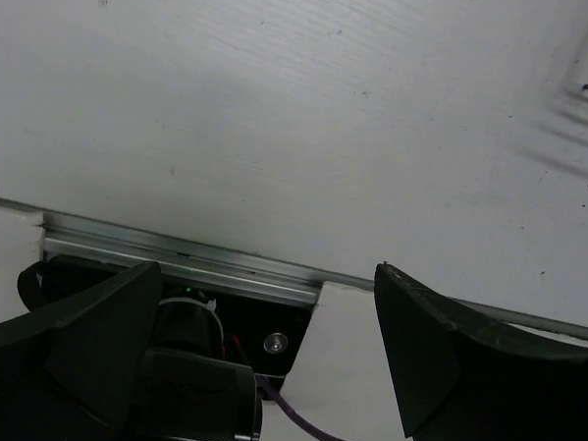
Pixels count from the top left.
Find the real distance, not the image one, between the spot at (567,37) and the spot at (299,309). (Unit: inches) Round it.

Around 11 in.

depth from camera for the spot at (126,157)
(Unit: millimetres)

Around 252 mm.

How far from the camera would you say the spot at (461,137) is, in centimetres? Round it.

Around 29 cm.

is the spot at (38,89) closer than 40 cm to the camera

Yes.

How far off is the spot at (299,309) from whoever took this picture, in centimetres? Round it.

Around 31 cm.

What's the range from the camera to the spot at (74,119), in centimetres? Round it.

Around 24 cm.

